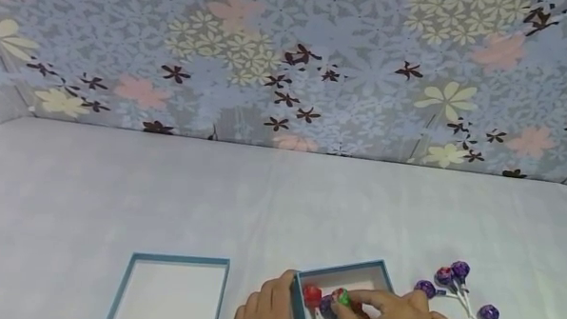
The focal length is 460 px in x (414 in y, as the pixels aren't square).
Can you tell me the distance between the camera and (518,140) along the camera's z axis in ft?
2.409

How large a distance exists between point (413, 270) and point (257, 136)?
0.346m

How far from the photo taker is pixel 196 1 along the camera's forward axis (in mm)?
545

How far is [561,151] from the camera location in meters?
0.740

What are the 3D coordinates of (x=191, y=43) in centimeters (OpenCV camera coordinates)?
(-12.2, -17.1, 61.6)

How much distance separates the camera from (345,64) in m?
0.617

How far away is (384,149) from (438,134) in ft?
0.331

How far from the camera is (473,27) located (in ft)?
1.780

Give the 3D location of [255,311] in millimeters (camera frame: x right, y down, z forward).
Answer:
(-30, 194, 586)

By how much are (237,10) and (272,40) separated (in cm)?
6.4

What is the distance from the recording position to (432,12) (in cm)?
52.0

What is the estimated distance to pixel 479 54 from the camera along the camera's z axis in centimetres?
57.9

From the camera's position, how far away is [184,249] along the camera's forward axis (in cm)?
67.7

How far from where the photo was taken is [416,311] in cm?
51.2

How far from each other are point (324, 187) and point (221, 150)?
188 mm

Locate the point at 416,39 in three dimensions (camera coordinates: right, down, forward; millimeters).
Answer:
(171, -170, 562)

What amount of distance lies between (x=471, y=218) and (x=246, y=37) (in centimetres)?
48.4

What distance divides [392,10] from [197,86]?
0.320 meters
